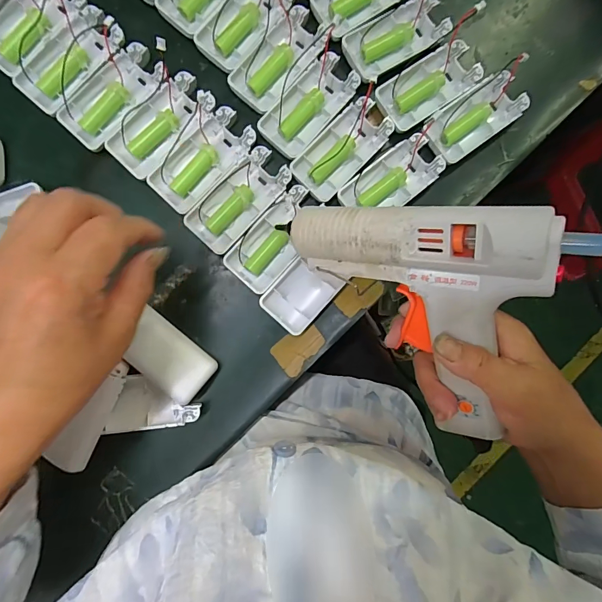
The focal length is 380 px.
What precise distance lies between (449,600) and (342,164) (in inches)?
12.08

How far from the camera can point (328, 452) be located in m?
0.231

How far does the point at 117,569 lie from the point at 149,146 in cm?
30.1

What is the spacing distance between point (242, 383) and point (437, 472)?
0.208 meters

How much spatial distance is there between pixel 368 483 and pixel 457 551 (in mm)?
57

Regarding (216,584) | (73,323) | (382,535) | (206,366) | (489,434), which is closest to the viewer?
(216,584)

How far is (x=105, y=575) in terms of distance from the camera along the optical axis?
0.622 ft

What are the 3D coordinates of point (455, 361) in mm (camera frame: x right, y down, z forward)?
(97, 38, 239)

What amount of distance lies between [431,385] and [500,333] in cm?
5.9

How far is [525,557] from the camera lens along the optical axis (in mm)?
213

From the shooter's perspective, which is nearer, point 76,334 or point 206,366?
point 76,334

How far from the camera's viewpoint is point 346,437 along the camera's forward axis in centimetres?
33.1

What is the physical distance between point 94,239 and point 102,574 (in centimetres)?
16.9

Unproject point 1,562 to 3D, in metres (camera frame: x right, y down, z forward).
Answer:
(-0.179, 0.157, 0.228)

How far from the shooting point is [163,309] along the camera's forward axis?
32.9 cm

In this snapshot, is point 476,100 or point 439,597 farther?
point 476,100

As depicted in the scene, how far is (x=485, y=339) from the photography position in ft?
0.803

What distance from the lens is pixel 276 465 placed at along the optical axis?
0.210m

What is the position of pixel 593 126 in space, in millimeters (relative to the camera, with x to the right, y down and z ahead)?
(589, -352, 768)

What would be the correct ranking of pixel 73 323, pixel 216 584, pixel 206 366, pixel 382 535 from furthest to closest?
pixel 206 366 → pixel 382 535 → pixel 73 323 → pixel 216 584

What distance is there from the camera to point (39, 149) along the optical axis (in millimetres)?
328

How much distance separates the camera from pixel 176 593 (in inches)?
6.28

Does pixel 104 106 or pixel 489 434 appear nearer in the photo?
pixel 489 434
